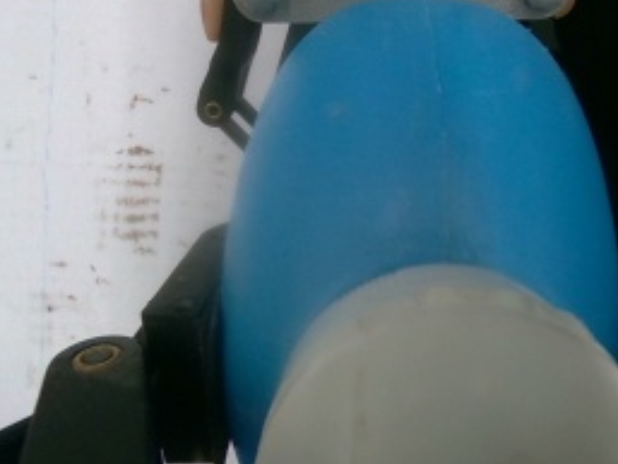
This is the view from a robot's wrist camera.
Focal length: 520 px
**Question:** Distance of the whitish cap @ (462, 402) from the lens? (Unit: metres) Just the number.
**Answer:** 0.052

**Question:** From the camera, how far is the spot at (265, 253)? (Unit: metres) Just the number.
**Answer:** 0.081

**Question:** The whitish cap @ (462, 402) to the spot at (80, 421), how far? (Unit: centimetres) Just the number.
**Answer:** 4.5

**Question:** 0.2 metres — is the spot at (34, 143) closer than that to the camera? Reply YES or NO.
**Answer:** NO

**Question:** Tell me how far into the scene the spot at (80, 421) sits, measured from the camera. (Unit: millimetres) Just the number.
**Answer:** 65

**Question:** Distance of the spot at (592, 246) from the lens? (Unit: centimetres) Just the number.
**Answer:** 7.9

